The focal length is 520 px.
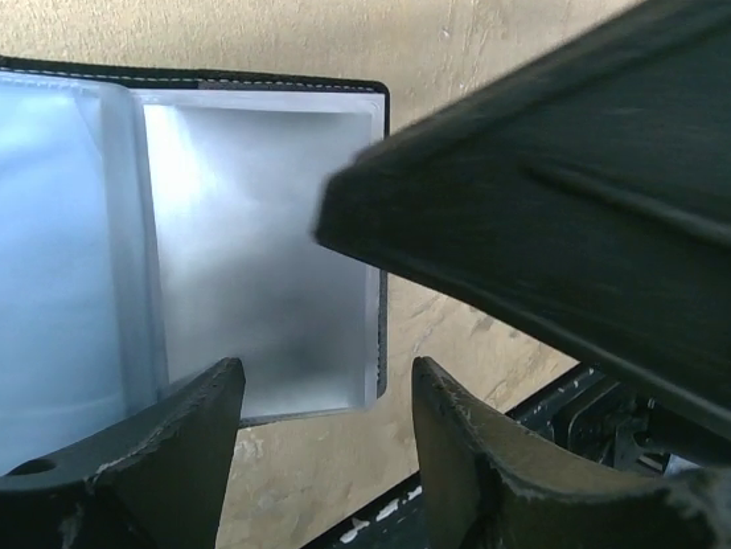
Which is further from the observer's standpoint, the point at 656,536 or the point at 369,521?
the point at 369,521

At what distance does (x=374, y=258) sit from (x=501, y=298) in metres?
0.021

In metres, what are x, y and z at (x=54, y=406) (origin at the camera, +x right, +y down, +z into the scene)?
(-0.075, 0.032, 0.121)

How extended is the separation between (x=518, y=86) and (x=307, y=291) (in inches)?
4.02

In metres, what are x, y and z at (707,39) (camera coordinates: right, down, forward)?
(0.041, -0.028, 0.062)

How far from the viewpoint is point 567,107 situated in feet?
0.229

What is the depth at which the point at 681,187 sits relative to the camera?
0.069 m

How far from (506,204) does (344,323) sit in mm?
101

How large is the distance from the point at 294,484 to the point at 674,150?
0.167m

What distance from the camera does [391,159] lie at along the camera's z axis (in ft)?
0.262

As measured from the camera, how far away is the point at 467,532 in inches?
3.09

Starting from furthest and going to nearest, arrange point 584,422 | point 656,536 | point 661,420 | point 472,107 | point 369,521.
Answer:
point 661,420, point 584,422, point 369,521, point 472,107, point 656,536

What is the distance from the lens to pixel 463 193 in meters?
0.078

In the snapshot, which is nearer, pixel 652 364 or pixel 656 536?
pixel 656 536

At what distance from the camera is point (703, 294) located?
7.3cm

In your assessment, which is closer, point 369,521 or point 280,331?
point 280,331

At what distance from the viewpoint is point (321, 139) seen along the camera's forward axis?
6.15 inches

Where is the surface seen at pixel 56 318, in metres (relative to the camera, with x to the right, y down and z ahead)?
(-0.073, 0.010, 0.118)

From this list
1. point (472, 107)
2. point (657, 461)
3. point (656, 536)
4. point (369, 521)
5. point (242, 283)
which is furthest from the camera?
point (657, 461)

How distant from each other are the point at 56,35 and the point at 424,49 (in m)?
0.118

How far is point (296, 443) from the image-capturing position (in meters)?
0.185

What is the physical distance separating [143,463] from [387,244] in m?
0.050

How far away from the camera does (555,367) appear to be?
0.280 metres
